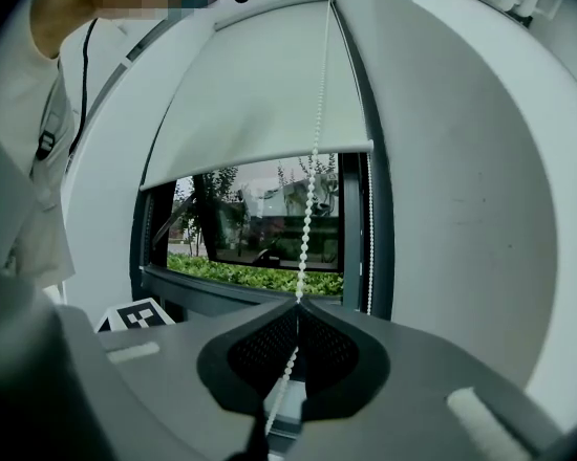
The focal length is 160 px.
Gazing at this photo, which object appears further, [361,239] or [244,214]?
[244,214]

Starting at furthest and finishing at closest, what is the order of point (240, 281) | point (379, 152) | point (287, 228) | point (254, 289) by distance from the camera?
1. point (240, 281)
2. point (287, 228)
3. point (254, 289)
4. point (379, 152)

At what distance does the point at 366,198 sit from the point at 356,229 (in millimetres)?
69

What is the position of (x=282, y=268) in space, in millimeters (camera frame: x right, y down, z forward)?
(-25, 160, 654)

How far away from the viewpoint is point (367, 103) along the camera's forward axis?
25.5cm

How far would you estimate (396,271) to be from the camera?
221 mm

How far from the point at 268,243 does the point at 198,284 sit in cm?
32.7

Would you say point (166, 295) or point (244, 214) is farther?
point (244, 214)

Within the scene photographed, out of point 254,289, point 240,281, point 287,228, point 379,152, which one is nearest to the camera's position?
point 379,152

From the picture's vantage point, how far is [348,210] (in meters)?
0.291

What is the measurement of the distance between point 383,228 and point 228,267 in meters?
0.781

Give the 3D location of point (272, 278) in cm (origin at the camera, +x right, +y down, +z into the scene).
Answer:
(-8.0, 23.0, 75.1)

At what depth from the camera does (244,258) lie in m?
0.680

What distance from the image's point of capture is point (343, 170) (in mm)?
300

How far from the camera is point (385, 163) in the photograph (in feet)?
0.787

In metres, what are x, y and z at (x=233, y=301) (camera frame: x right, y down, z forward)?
(-0.125, 0.159, 0.337)

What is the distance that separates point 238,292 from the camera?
0.331 m

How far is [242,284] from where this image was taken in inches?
31.06

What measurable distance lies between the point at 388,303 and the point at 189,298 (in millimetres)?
454

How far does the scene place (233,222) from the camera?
65.8cm

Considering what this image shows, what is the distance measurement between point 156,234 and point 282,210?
1.561ft

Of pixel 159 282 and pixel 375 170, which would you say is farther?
pixel 159 282

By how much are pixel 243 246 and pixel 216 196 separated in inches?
9.67
